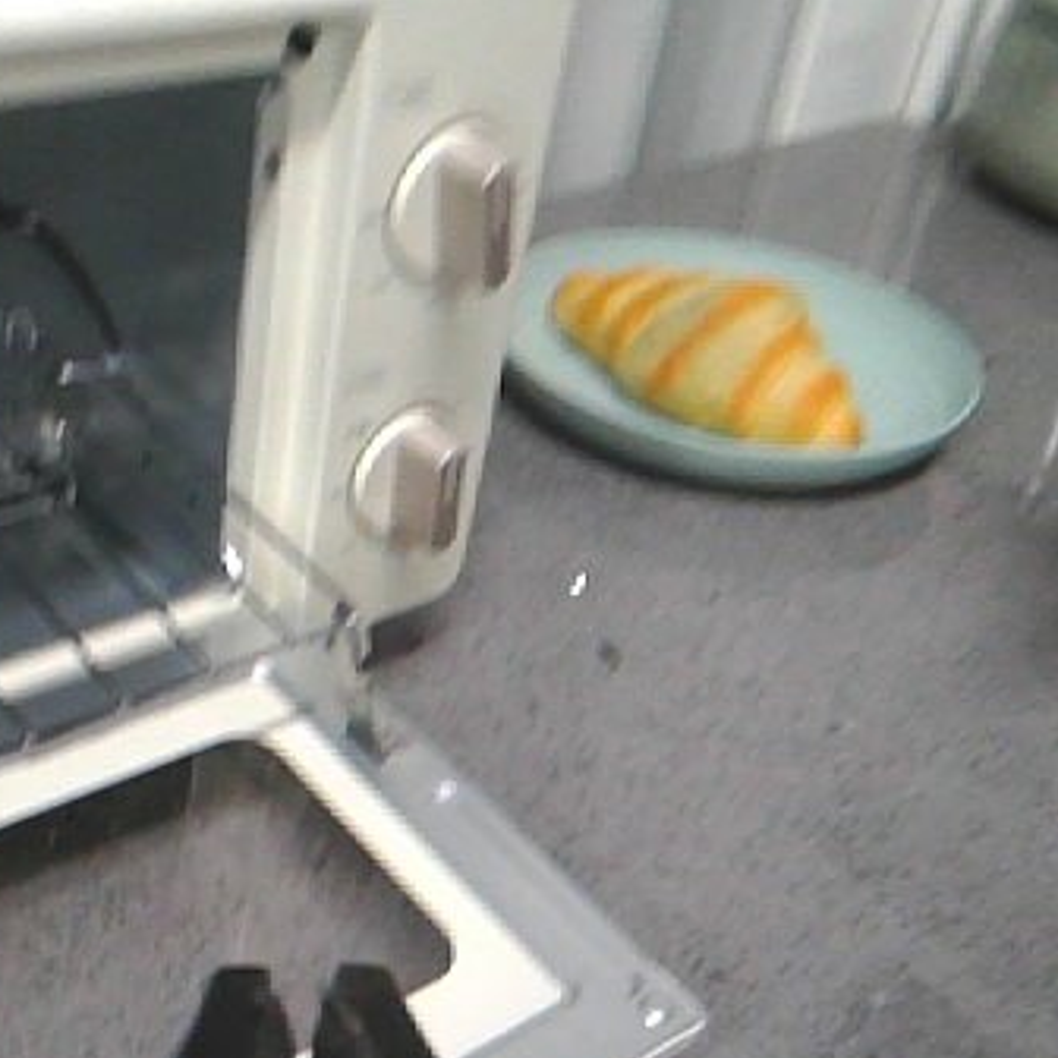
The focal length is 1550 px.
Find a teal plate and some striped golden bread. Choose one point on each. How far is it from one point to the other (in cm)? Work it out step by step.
Teal plate: at (917, 369), depth ≈ 65.2 cm
Striped golden bread: at (722, 354), depth ≈ 59.0 cm
Difference in the image plane ≈ 9.8 cm
Depth difference = 65.2 - 59.0 = 6.2 cm
Straight-line distance = √(difference in the image plane² + depth difference²) = √(9.8² + 6.2²) = 11.6 cm
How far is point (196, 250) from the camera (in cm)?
39.5
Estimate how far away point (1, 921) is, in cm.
38.3
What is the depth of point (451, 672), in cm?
47.8
